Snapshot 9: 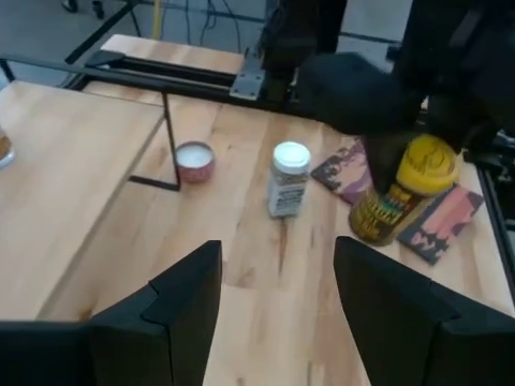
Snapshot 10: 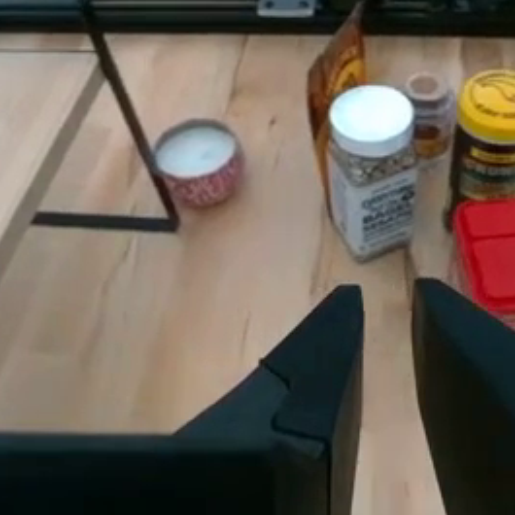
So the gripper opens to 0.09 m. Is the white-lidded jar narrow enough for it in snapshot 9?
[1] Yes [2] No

[1]

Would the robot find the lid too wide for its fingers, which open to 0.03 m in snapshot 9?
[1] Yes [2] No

[1]

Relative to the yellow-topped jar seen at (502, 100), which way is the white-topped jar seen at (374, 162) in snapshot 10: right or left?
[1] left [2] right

[1]

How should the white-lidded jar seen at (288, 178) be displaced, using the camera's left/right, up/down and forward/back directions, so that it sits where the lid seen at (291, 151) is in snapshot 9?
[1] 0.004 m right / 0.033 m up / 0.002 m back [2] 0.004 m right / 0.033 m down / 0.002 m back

[1]

